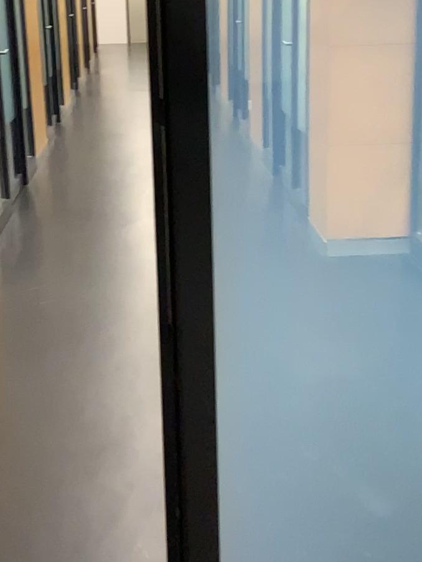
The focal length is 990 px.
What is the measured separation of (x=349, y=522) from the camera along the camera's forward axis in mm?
1690

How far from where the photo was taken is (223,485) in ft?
5.38

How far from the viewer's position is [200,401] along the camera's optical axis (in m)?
1.59

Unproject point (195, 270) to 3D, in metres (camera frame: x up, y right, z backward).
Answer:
(0.02, -0.02, -1.56)

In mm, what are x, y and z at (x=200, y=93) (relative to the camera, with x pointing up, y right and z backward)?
(281, -16, -1472)

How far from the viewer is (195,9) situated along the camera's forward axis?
1.44 meters

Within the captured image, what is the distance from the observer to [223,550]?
1675mm

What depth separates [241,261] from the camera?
156cm

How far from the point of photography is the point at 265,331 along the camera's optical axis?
1.60 m

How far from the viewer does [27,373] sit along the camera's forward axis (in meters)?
3.73

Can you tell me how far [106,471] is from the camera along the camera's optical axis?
9.82ft

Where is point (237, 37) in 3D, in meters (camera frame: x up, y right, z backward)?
(0.36, 0.04, -1.46)
